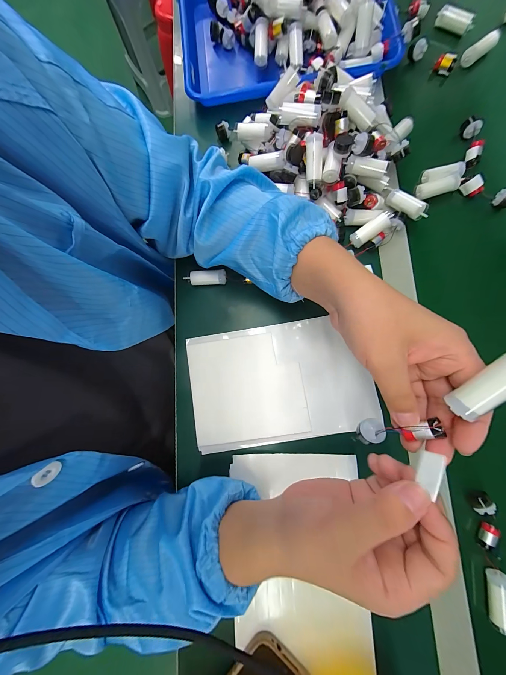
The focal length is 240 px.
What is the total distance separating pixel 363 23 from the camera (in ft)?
1.167

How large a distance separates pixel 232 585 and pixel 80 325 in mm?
258

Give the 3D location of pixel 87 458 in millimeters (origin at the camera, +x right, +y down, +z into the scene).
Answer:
(-153, 112, 222)

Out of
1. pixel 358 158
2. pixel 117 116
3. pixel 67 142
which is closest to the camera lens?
pixel 67 142

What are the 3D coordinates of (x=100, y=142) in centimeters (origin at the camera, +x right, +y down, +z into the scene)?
(-11.5, -14.7, 18.0)

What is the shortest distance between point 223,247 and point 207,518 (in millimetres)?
269

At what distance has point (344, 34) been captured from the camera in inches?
14.38

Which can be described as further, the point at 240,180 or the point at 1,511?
the point at 240,180

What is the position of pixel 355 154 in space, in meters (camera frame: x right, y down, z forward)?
(0.130, -0.231, 0.303)

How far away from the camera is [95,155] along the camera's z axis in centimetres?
17.6

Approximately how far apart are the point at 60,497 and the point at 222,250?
0.275 metres

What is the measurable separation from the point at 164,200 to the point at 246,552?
1.060ft

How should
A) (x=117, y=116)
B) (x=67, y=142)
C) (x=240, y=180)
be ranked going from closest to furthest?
1. (x=67, y=142)
2. (x=117, y=116)
3. (x=240, y=180)

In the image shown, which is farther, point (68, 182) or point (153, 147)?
point (153, 147)

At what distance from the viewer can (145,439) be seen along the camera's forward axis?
347mm

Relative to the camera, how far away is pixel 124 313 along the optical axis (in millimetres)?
233

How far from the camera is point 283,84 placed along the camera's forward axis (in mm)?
338

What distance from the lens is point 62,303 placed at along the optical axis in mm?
188

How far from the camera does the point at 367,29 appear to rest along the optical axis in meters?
0.361

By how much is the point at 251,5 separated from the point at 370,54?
19.1cm

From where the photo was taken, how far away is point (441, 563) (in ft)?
0.480

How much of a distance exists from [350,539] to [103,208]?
308 millimetres

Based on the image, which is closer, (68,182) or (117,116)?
(68,182)
